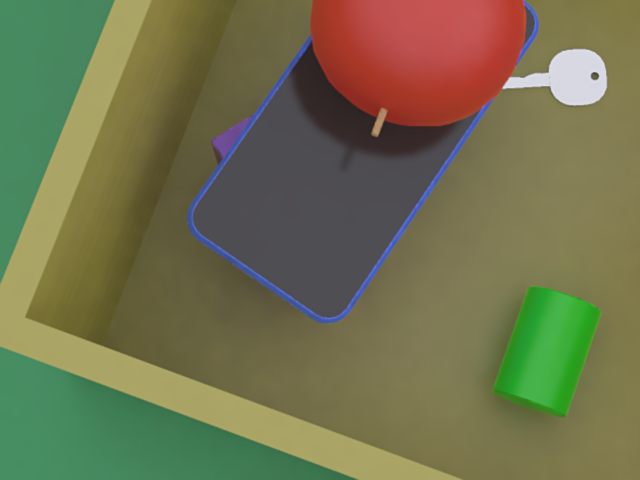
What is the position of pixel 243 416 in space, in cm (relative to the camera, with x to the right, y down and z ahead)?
(-2.4, 5.6, 46.6)

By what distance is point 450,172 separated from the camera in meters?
0.648

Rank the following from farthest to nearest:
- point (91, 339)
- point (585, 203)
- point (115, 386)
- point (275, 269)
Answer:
point (585, 203), point (91, 339), point (275, 269), point (115, 386)

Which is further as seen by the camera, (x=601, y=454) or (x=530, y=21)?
(x=601, y=454)

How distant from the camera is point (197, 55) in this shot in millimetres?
611

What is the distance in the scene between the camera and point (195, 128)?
0.650 m

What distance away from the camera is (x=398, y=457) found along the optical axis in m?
0.464

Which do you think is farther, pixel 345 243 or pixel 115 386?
pixel 345 243

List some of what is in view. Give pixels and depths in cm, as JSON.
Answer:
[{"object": "cylinder", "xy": [547, 351], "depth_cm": 60.4}, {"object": "phone", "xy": [322, 189], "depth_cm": 56.6}]

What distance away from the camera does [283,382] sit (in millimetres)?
634

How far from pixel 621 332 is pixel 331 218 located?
0.507 ft

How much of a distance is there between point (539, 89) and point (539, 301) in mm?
103

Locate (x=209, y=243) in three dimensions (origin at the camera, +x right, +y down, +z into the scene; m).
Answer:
(-0.042, 0.001, 0.560)

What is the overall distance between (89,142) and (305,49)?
12.3 cm

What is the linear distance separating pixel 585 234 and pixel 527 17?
11.2 cm

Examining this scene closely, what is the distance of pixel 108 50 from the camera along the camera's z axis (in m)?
0.483

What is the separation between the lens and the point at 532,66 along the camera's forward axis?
2.151 ft

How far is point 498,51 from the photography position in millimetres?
510
